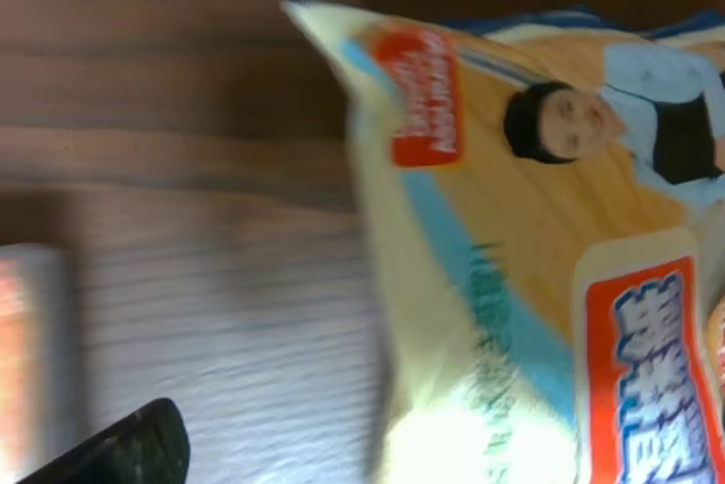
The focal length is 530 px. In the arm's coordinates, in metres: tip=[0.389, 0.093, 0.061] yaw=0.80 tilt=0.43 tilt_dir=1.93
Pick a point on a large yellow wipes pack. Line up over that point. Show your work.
Large yellow wipes pack: pixel (550, 127)
Where the gripper would land: (420, 396)
Error right in the image ≈ 0.025 m
Error up in the image ≈ 0.056 m
Image right, in the arm's axes = (cos(yaw), sin(yaw)) = (cos(0.80), sin(0.80)) = (0.697, 0.717)
Image up, in the arm's axes = (-sin(yaw), cos(yaw)) = (-0.717, 0.697)
Move = error right × image right + error up × image up = 0.025 × (0.697, 0.717) + 0.056 × (-0.717, 0.697) = (-0.023, 0.057) m
Goal = tip + move = (0.389, 0.093) + (-0.023, 0.057) = (0.366, 0.150) m
Length of the move = √((-0.023)² + 0.057²) = 0.061 m
Lined up to begin with (within 0.02 m)? 0.061 ≥ 0.02, so no
